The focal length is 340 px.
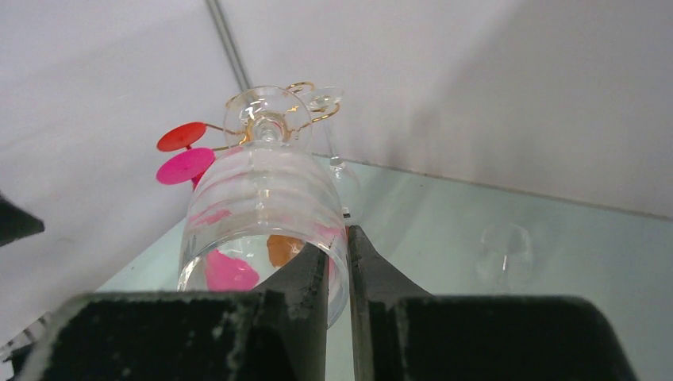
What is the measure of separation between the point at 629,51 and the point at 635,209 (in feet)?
1.012

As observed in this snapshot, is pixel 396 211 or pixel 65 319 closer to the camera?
pixel 65 319

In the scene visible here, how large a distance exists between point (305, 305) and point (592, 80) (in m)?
0.692

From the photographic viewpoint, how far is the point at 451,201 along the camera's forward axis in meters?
0.766

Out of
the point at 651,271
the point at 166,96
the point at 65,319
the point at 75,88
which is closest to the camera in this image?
the point at 65,319

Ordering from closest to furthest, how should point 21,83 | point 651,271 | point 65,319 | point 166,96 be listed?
point 65,319
point 651,271
point 21,83
point 166,96

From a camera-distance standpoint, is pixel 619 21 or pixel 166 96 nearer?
pixel 619 21

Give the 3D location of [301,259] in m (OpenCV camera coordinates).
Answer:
(-0.011, 0.020, 0.101)

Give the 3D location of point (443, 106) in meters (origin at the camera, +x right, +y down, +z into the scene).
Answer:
(0.227, -0.185, 0.748)

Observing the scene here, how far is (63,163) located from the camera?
2.363ft

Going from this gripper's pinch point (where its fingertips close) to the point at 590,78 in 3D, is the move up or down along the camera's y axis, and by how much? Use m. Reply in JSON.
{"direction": "up", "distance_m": 0.207}

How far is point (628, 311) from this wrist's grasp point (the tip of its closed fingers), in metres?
0.583

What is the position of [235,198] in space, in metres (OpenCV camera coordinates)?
(-0.041, 0.003, 0.135)

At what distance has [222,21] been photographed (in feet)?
3.063

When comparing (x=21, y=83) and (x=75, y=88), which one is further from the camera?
(x=75, y=88)

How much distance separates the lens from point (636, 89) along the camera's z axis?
542mm

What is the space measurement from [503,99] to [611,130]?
188mm

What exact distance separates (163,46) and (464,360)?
3.265ft

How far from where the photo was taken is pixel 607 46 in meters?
0.530

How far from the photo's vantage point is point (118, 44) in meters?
0.758

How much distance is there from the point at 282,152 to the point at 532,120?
65.2 centimetres

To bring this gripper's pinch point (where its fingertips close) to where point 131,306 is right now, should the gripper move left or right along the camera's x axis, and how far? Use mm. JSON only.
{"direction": "left", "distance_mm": 20}

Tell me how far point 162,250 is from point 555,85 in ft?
3.018

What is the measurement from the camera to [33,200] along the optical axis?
69.4 centimetres

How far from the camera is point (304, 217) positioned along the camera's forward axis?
0.132 m

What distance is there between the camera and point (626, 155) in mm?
608

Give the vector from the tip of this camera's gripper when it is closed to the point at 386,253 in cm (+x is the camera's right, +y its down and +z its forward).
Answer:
(9.6, 10.8, 53.7)
